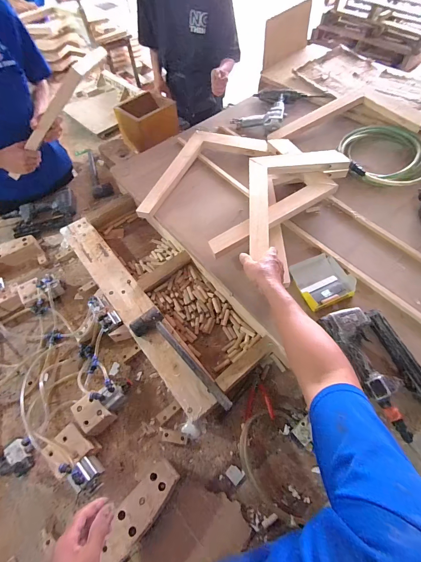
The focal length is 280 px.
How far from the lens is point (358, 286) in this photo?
2.442 ft

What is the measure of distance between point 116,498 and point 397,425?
2.027 ft

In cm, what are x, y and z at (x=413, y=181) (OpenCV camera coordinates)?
(67.5, -33.1, 91.2)

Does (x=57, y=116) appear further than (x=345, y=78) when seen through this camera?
No

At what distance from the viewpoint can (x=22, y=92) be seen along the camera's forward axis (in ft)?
3.076

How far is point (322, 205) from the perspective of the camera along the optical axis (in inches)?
35.65

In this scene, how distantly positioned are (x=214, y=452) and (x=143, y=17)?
171.8 centimetres

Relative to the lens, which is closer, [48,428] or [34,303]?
[48,428]

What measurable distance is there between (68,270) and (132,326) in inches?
16.12

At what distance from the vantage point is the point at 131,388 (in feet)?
2.469

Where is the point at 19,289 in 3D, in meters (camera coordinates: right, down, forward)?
(-0.584, 0.026, 0.852)

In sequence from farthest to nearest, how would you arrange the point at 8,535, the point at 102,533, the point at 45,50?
the point at 45,50 → the point at 8,535 → the point at 102,533

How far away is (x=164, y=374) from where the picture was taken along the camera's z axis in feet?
2.351

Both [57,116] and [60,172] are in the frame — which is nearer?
[57,116]

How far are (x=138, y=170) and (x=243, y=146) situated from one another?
0.410 meters

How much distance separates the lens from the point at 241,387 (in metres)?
0.735

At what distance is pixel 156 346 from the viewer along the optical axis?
74.9 centimetres

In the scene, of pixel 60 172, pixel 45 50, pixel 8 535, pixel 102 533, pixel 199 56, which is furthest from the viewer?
pixel 45 50

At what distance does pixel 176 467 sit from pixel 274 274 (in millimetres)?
507

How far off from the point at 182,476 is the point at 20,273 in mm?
841

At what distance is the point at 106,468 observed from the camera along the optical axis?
2.153ft

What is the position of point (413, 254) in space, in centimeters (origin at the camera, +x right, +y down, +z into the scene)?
(57.1, -7.5, 77.4)

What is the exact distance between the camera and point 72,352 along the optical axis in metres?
0.830
